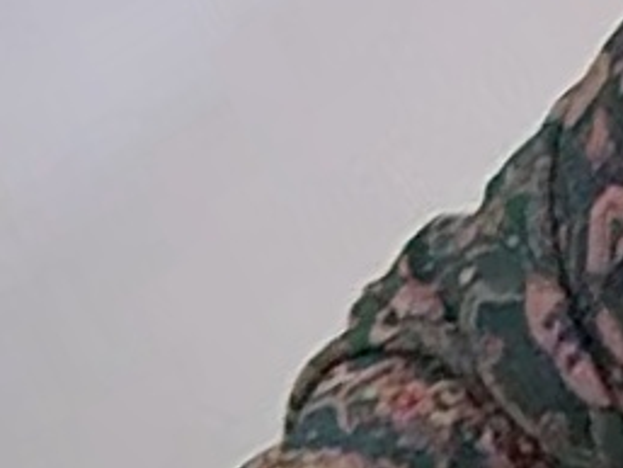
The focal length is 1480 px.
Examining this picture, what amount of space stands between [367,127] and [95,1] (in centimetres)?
25.6

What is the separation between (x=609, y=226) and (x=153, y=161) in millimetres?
522

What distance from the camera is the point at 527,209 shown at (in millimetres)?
351

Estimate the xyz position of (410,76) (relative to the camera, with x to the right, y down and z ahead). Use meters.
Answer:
(0.060, -0.095, 0.904)

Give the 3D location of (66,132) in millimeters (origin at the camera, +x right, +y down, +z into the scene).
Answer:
(-124, -51, 769)

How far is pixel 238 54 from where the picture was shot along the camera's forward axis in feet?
2.597

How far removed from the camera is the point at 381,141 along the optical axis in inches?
36.18

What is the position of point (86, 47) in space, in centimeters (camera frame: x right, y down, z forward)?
(-10.6, -8.8, 71.7)

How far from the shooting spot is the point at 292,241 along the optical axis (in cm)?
93.0

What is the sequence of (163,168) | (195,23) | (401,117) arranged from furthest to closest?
(401,117) > (163,168) > (195,23)

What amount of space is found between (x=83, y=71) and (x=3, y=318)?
182mm

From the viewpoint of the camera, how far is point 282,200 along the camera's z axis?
2.946 feet

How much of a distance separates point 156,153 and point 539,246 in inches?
19.35

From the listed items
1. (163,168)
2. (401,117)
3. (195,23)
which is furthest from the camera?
(401,117)

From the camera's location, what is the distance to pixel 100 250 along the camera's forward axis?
858mm

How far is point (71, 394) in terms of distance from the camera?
0.906 metres

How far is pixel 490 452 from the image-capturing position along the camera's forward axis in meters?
0.352

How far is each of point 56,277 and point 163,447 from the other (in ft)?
0.536

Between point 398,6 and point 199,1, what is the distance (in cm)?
16.0

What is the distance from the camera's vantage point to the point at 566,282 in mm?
335

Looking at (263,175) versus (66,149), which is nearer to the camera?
(66,149)

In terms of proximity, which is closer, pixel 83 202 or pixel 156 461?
pixel 83 202

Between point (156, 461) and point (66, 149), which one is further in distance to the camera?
point (156, 461)
